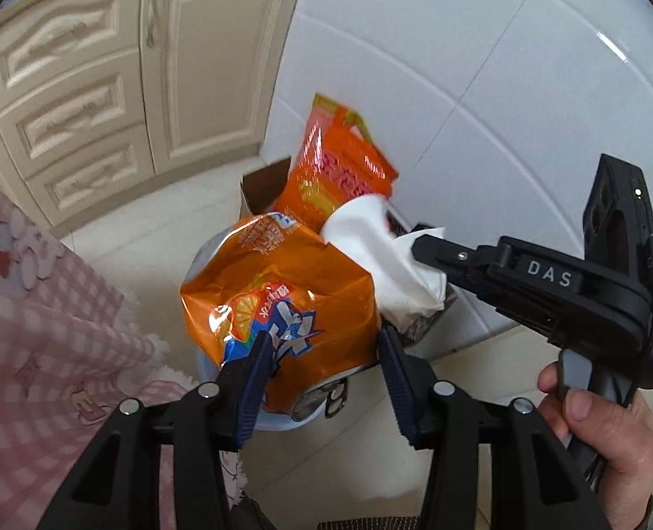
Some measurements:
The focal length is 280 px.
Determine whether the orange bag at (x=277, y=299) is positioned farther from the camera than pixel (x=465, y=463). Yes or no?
yes
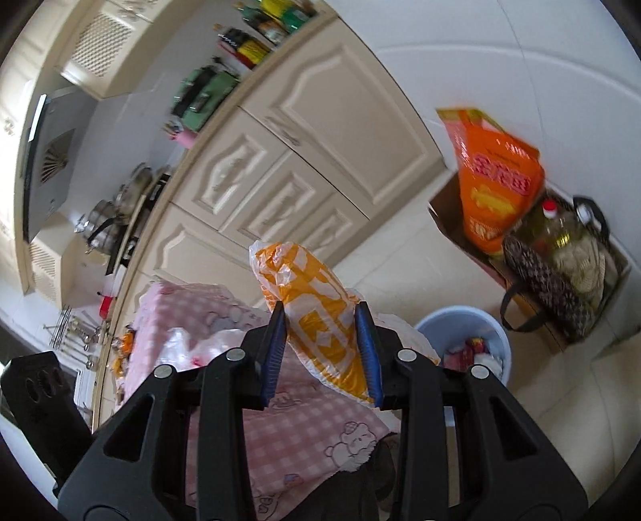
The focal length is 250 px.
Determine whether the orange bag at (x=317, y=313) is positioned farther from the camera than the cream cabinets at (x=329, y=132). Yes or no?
no
